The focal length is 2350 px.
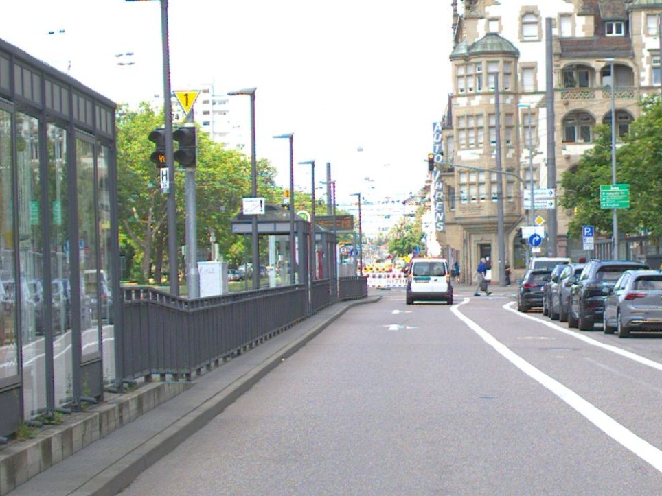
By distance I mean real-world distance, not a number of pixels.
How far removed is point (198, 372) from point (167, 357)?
9.71 ft

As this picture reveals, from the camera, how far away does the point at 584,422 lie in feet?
75.0

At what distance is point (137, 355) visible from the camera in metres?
21.1

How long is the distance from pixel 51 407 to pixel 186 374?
880cm

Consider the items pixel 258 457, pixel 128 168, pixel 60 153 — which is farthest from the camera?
pixel 128 168

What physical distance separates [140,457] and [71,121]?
113 inches

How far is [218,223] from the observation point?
31463mm

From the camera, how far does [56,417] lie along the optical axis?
16.8m

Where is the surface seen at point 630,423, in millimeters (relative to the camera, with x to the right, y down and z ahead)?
(2924, 1702, 22830)

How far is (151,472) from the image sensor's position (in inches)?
648

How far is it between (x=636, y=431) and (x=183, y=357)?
212 inches

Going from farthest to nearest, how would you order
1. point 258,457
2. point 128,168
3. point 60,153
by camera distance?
point 128,168
point 258,457
point 60,153

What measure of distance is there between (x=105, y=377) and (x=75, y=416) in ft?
4.85

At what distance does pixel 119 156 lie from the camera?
65.1ft

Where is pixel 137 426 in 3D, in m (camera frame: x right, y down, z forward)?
(-1.61, 1.47, 19.64)

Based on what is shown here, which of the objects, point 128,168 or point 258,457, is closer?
point 258,457

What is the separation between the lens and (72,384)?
56.1 feet

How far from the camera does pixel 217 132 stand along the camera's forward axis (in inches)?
1233

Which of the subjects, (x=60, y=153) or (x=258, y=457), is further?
(x=258, y=457)

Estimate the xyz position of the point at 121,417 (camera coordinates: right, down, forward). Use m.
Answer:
(-1.64, 1.32, 18.51)

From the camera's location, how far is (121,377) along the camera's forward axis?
64.7ft

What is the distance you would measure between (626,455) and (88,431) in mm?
4726
